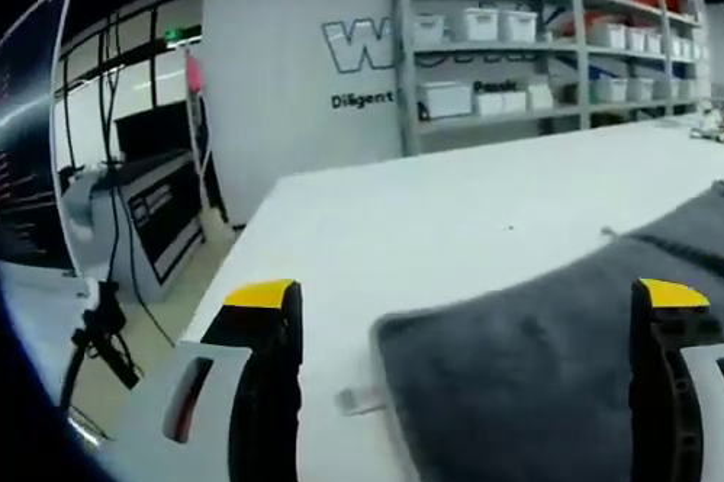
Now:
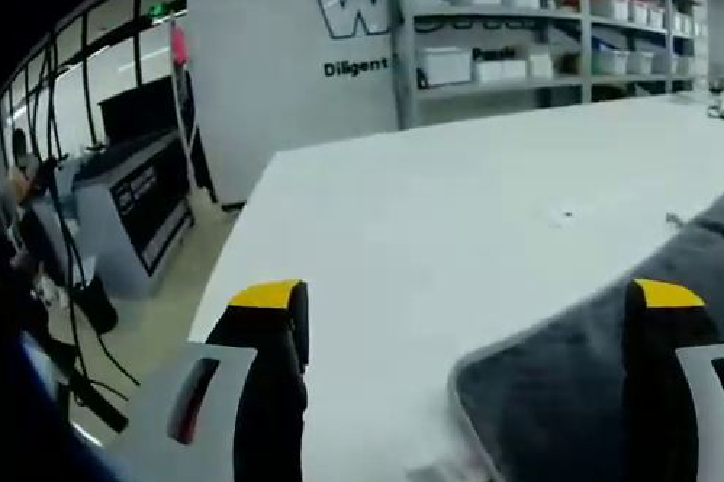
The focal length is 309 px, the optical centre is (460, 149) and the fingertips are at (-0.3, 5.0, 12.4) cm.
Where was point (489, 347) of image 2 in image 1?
[407, 313]
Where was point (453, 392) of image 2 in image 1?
[372, 339]
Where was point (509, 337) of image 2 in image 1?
[426, 308]
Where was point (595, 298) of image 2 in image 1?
[510, 290]
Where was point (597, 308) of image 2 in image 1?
[507, 299]
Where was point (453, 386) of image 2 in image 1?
[373, 335]
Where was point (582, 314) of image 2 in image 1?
[495, 301]
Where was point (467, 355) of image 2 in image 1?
[388, 314]
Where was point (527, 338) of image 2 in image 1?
[442, 312]
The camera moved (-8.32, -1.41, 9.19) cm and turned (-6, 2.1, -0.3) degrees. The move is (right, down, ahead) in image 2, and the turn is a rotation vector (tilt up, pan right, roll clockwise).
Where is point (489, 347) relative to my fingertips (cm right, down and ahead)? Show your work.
Match in image 1: (407, 313)
Lens distortion: too large to triangulate
Estimated depth ≈ 19.4 cm
Right of the camera ≈ 2.2 cm
Down from the camera ≈ 14.7 cm
Offset = (right, down, depth) − fingertips = (2.2, 14.7, 19.4) − (-0.3, 5.0, 12.4) = (2.5, 9.7, 7.0) cm
Between the fingers? no
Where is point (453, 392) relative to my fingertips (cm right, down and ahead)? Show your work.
Match in image 1: (372, 339)
Lens distortion: too large to triangulate
Estimated depth ≈ 15.6 cm
Right of the camera ≈ -0.5 cm
Down from the camera ≈ 16.0 cm
Offset = (right, down, depth) − fingertips = (-0.5, 16.0, 15.6) − (-0.3, 5.0, 12.4) = (-0.2, 11.0, 3.2) cm
Between the fingers? no
